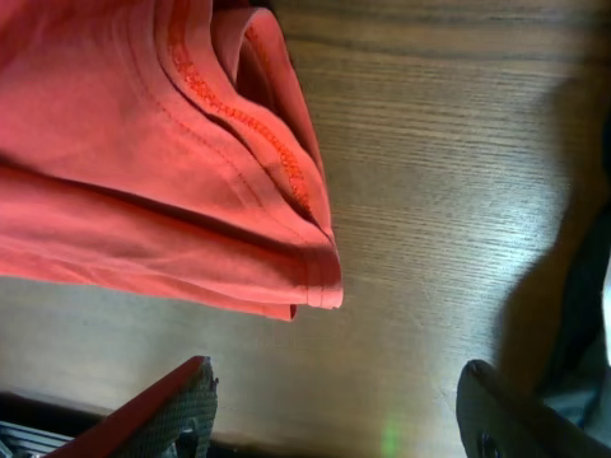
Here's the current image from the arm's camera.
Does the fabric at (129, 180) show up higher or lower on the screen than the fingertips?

higher

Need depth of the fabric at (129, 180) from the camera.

15.9 cm

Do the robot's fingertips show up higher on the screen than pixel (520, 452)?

yes

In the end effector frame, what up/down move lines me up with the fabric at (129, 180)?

2.2 cm up

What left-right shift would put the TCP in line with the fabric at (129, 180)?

8.0 cm left

